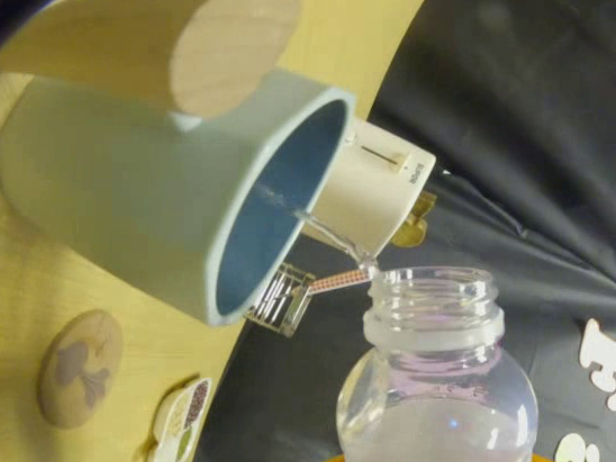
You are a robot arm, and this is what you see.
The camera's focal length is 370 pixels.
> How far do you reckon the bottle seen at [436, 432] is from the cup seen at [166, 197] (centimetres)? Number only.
8.8
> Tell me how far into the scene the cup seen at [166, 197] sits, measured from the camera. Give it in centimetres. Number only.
6.2
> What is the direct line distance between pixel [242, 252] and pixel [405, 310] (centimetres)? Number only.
5.5
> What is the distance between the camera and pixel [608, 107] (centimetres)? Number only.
67.7
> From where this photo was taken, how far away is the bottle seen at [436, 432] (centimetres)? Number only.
7.7
